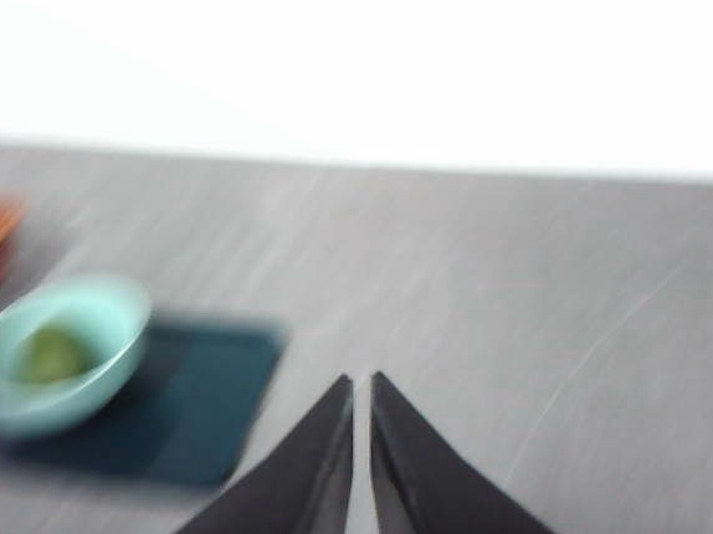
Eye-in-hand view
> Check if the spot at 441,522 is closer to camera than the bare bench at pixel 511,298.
Yes
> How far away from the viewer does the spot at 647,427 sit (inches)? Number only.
16.5
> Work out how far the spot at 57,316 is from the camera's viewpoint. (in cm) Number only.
44.9
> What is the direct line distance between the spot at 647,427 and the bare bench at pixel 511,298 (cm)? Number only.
16.4
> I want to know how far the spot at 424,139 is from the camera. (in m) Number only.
0.784
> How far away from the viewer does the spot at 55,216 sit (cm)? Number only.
66.7
